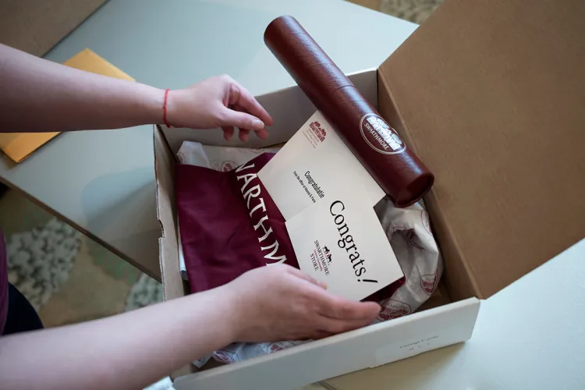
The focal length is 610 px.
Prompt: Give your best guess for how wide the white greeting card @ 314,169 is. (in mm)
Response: 136

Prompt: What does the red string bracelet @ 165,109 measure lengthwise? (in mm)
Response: 49

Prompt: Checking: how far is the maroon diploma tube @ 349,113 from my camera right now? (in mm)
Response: 747

